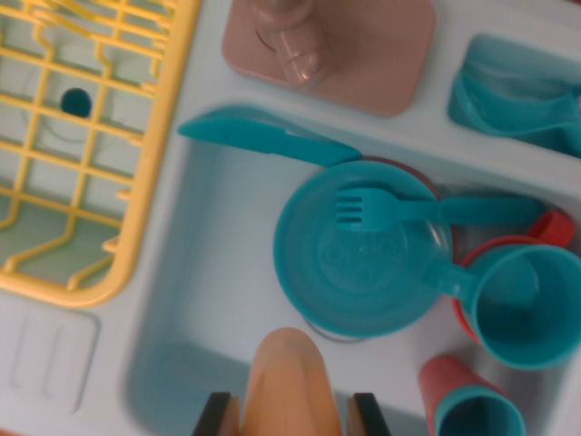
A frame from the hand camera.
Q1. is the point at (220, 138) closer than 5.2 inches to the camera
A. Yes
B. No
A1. B

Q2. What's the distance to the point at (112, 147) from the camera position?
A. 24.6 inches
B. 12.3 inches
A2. B

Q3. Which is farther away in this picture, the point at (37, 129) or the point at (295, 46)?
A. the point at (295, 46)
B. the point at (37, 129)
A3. B

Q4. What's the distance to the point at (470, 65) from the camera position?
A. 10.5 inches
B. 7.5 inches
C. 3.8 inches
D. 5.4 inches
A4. A

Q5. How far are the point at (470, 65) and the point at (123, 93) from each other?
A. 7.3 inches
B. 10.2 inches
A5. A

